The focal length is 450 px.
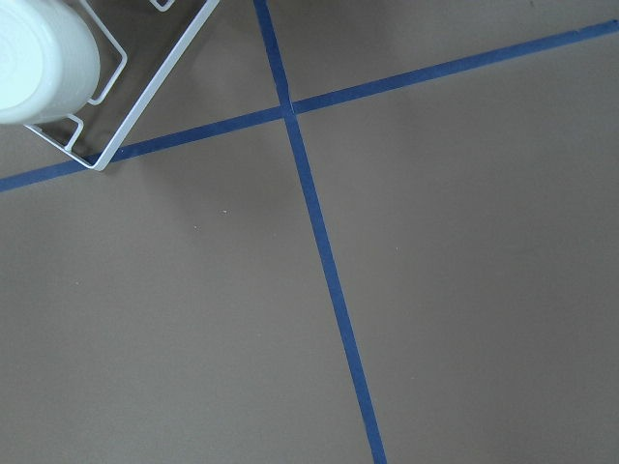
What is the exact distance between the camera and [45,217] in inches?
13.85

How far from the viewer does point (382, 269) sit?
1.170 ft

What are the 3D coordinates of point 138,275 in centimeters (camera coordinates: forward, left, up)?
(35.4, 13.5, -3.3)

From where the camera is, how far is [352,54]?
13.82 inches

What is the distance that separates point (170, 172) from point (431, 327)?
24.0 centimetres

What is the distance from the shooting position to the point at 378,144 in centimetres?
35.3

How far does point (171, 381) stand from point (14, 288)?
0.470 ft

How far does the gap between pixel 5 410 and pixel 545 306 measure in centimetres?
43.9

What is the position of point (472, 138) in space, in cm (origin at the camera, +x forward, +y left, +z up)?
(35.4, -12.8, 7.6)

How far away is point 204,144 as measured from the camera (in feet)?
1.154

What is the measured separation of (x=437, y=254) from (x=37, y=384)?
33.4cm

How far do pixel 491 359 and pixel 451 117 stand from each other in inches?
7.67

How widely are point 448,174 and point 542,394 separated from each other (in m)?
0.193

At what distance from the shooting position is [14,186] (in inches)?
13.79

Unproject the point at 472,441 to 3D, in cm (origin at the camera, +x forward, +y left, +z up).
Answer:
(36.1, -13.0, -16.6)

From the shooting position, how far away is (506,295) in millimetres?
358

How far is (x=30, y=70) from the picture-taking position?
0.196 metres

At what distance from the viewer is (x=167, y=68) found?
346 mm
